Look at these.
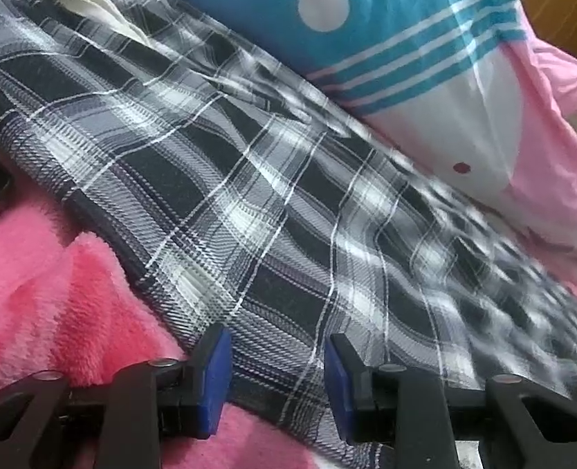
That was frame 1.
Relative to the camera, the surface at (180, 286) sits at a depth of 15 centimetres.
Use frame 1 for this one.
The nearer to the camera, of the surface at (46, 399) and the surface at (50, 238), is the surface at (46, 399).
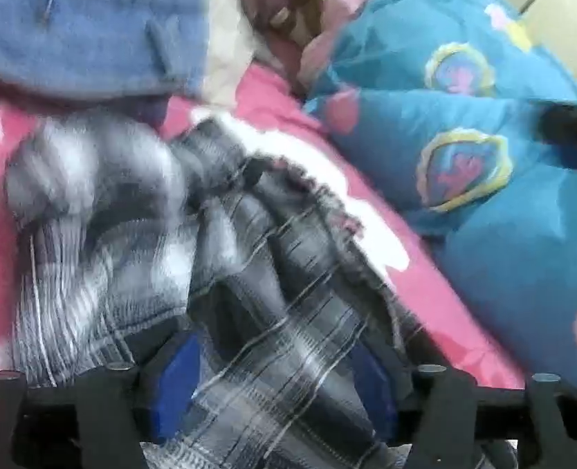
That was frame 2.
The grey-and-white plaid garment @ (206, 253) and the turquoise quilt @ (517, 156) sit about 45 centimetres from each other.
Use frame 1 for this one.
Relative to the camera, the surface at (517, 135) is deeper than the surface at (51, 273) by 48 centimetres.
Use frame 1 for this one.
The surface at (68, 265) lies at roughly 12 centimetres from the camera.
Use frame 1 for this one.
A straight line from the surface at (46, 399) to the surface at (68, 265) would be 5 centimetres long.
